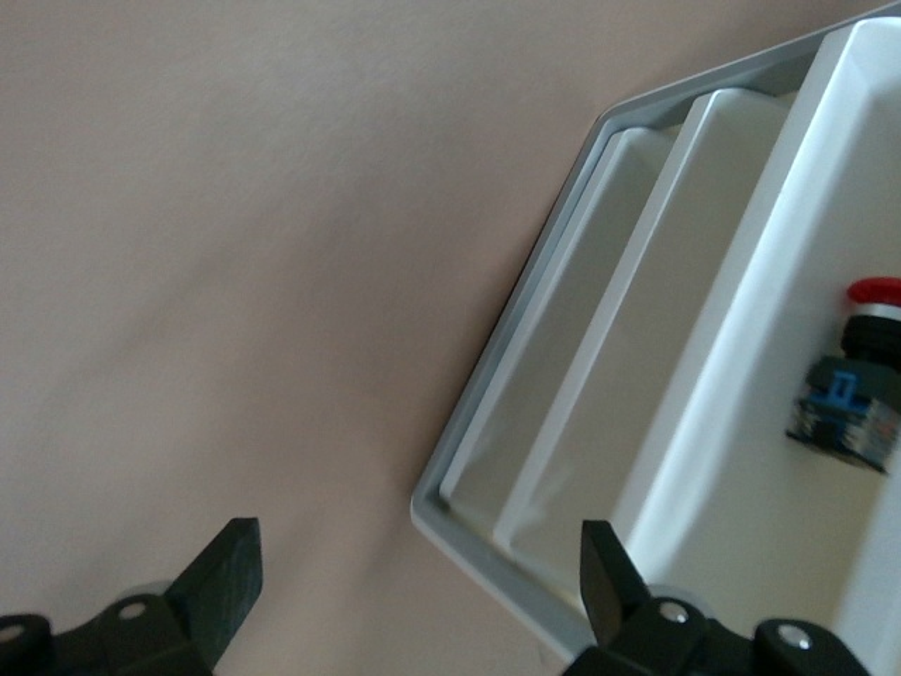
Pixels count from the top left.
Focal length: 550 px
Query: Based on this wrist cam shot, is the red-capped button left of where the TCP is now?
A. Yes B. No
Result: B
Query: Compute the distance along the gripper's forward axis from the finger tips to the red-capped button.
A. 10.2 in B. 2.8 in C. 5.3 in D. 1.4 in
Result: B
